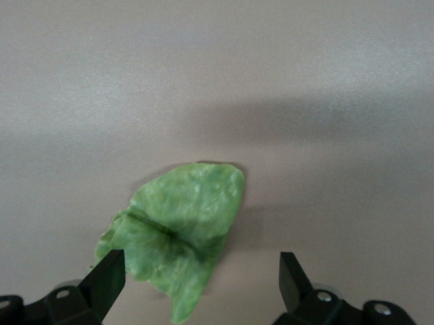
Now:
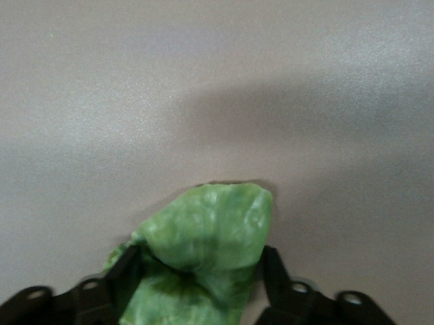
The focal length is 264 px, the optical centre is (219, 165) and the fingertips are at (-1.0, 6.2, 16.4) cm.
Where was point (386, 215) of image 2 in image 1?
[331, 199]
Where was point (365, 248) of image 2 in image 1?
[314, 222]
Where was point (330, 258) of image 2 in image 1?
[287, 229]
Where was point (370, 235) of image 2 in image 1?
[318, 213]
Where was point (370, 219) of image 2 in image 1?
[319, 201]
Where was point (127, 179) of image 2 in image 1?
[137, 154]
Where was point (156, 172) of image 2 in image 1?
[161, 151]
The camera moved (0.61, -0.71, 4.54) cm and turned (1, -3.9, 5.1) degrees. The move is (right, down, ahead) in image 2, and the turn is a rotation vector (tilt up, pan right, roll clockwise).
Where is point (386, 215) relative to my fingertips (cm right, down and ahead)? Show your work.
Match in image 1: (331, 199)
Lens distortion: small
Without the rotation = (331, 199) rotated by (-1, 3.9, -5.1) degrees = (356, 194)
Disparity in x = 356 − 386 = -30 px
Pixels from centre = 356 − 219 = 137 px
Depth = (focal length × move right − pixels from centre × move ahead) ÷ disparity = (264 × 0.61 − 137 × 4.54) ÷ (-30) = (161.04 − 621.98) ÷ (-30) = -460.94 ÷ (-30) = 15.4 cm
Right of the camera ≈ 9.9 cm
Down from the camera ≈ 3.0 cm
From the fingertips = (right, down, depth) − fingertips = (9.9, 3.0, 15.4) − (-1.0, 6.2, 16.4) = (10.9, -3.2, -1.0) cm
Between the fingers? no
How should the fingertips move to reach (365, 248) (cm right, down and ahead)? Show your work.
Match in image 1: (314, 222)
Lens distortion: small
Without the rotation = (314, 222) rotated by (-1, 3.9, -5.1) degrees = (340, 219)
Disparity in y = 219 − 248 = -29 px
Pixels from centre = 219 − 165 = 54 px
Depth = (focal length × move down − pixels from centre × move ahead) ÷ disparity = (264 × (-0.71) − 54 × 4.54) ÷ (-29) = (-187.44 − 245.16) ÷ (-29) = -432.6 ÷ (-29) = 14.9 cm
Right of the camera ≈ 8.4 cm
Down from the camera ≈ 4.7 cm
From the fingertips = (right, down, depth) − fingertips = (8.4, 4.7, 14.9) − (-1.0, 6.2, 16.4) = (9.4, -1.5, -1.5) cm
Between the fingers? no
